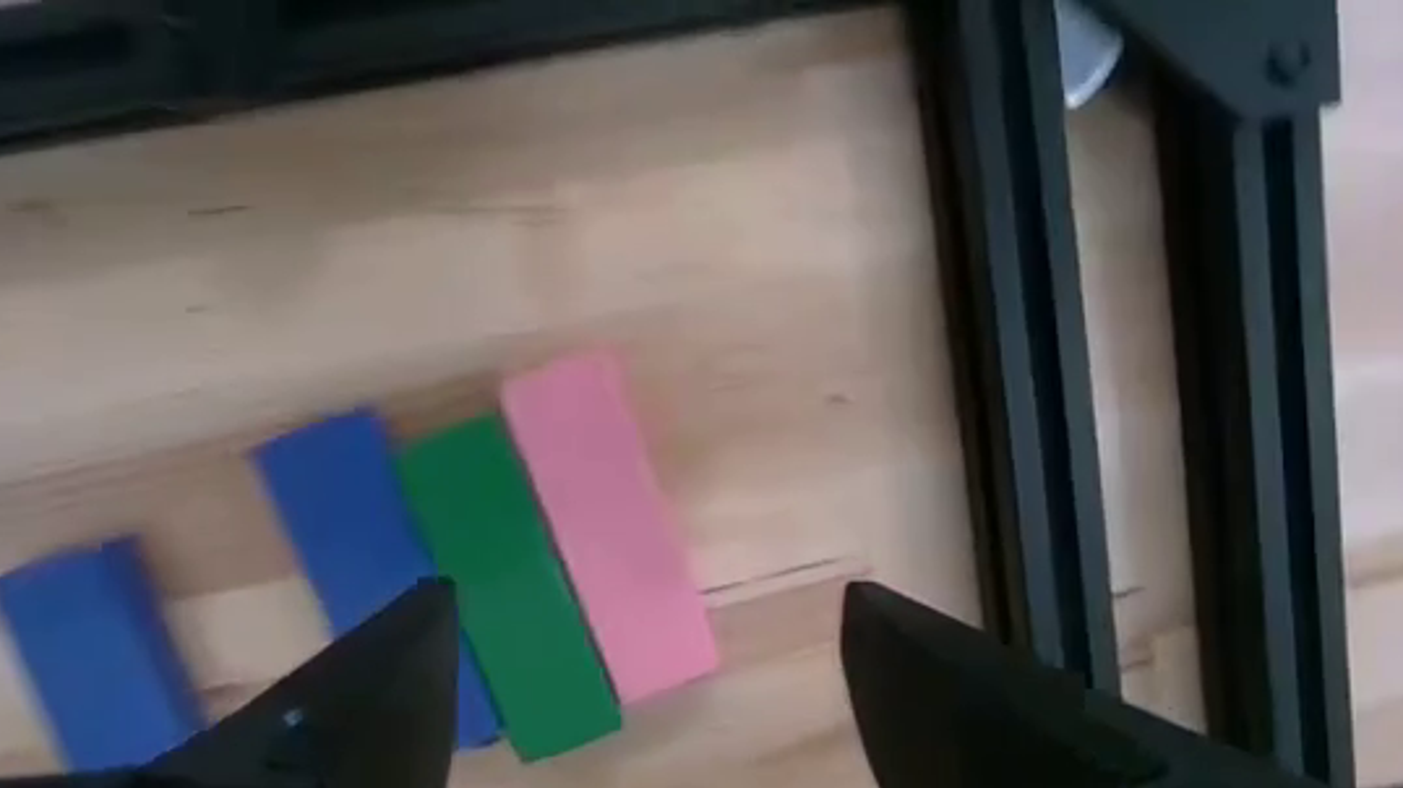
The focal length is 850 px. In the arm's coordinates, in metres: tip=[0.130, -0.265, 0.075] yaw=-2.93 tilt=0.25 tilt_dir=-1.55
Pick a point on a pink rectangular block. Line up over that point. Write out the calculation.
Pink rectangular block: pixel (569, 416)
Going straight down, the gripper lands at: (628, 511)
Error right in the image: about -0.013 m
Error up in the image: about 0.021 m
Image right, in the arm's axes = (cos(yaw), sin(yaw)) = (cos(-2.93), sin(-2.93)) = (-0.978, -0.210)
Image up, in the arm's axes = (-sin(yaw), cos(yaw)) = (0.210, -0.978)
Move = error right * image right + error up * image up = -0.013 * (-0.978, -0.210) + 0.021 * (0.210, -0.978) = (0.017, -0.018) m
Goal = tip + move = (0.130, -0.265) + (0.017, -0.018) = (0.147, -0.283) m
Distance to move = sqrt(0.017^2 + (-0.018)^2) = 0.025 m
Lined up before the move (within 0.02 m)? 0.025 >= 0.02, so no
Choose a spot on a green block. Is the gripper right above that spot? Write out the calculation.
Green block: pixel (460, 468)
Going straight down, the gripper lands at: (628, 511)
Error right in the image: about -0.036 m
Error up in the image: about 0.011 m
Image right, in the arm's axes = (cos(yaw), sin(yaw)) = (cos(-2.93), sin(-2.93)) = (-0.978, -0.210)
Image up, in the arm's axes = (-sin(yaw), cos(yaw)) = (0.210, -0.978)
Move = error right * image right + error up * image up = -0.036 * (-0.978, -0.210) + 0.011 * (0.210, -0.978) = (0.038, -0.003) m
Goal = tip + move = (0.130, -0.265) + (0.038, -0.003) = (0.168, -0.268) m
Distance to move = sqrt(0.038^2 + (-0.003)^2) = 0.038 m
Lined up (within 0.02 m)? 0.038 >= 0.02, so no
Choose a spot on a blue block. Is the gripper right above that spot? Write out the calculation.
Blue block: pixel (76, 601)
Going straight down, the gripper lands at: (628, 511)
Error right in the image: about -0.116 m
Error up in the image: about -0.017 m
Image right, in the arm's axes = (cos(yaw), sin(yaw)) = (cos(-2.93), sin(-2.93)) = (-0.978, -0.210)
Image up, in the arm's axes = (-sin(yaw), cos(yaw)) = (0.210, -0.978)
Move = error right * image right + error up * image up = -0.116 * (-0.978, -0.210) + (-0.017) * (0.210, -0.978) = (0.110, 0.041) m
Goal = tip + move = (0.130, -0.265) + (0.110, 0.041) = (0.240, -0.224) m
Distance to move = sqrt(0.110^2 + 0.041^2) = 0.117 m
Lined up (within 0.02 m)? 0.117 >= 0.02, so no
